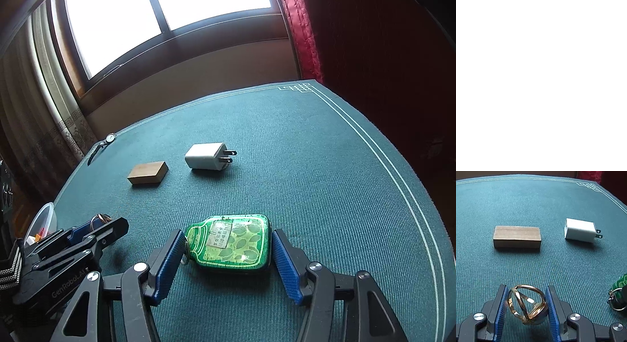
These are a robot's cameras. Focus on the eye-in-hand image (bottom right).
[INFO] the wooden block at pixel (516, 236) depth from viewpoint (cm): 17.7
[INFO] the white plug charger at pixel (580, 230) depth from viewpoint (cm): 18.8
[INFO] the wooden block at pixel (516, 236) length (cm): 5.9
